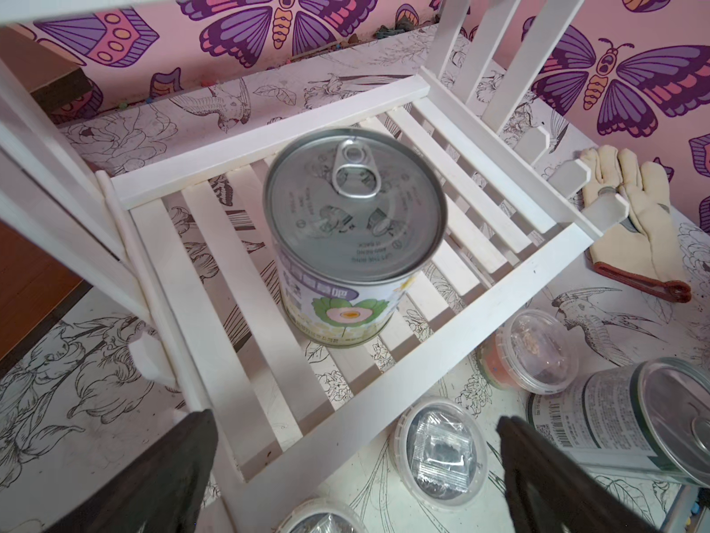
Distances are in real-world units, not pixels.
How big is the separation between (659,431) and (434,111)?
0.278 m

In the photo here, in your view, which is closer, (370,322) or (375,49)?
(370,322)

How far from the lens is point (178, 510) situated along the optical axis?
0.082m

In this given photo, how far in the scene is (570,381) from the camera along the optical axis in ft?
0.868

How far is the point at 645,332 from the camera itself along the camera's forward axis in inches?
14.18

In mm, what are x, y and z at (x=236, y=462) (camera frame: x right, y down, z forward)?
(-56, 86, 142)

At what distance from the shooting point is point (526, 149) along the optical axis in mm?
240

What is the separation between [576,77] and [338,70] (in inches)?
17.00

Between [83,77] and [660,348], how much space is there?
612 millimetres

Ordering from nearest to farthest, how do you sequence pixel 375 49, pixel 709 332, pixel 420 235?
1. pixel 420 235
2. pixel 709 332
3. pixel 375 49

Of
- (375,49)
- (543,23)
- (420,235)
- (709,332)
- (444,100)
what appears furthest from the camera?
(375,49)

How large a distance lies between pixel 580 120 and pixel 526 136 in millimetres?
462

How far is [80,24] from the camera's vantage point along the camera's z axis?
0.334 metres

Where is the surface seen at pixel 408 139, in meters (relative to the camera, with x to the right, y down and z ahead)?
(0.047, -0.103, 0.256)

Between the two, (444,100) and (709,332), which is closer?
(444,100)

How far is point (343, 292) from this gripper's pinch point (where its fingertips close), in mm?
43

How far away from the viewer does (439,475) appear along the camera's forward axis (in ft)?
0.707

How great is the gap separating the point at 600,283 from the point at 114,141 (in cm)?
64.5

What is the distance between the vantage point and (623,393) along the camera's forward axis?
21.0 centimetres

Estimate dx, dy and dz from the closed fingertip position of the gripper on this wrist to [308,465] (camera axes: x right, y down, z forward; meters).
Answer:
(-0.023, 0.037, 0.043)

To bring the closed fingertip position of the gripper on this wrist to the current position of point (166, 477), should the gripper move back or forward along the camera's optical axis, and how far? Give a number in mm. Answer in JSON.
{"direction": "back", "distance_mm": 21}

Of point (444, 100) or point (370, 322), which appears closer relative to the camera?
point (370, 322)

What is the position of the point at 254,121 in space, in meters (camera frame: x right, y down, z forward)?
(-0.143, -0.193, 0.425)

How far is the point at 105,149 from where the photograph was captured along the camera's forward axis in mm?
372

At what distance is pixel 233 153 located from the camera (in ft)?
0.715

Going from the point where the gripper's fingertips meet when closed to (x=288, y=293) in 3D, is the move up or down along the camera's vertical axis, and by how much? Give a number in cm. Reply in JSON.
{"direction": "up", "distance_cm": 3.7}

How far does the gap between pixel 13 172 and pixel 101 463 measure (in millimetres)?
249
